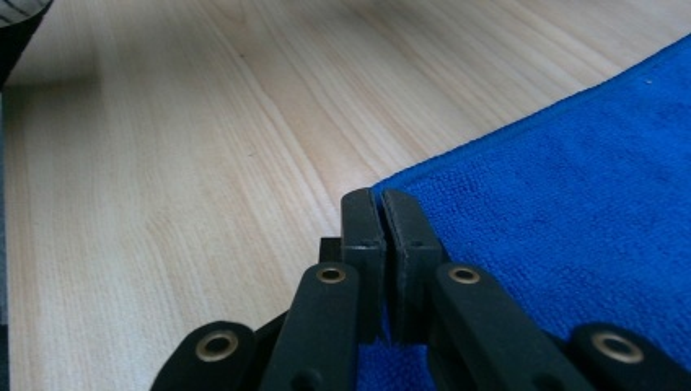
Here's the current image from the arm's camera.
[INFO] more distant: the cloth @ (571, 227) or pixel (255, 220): Pixel (255, 220).
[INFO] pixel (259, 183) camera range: 14.1 cm.
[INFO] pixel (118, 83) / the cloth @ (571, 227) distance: 20.7 cm.
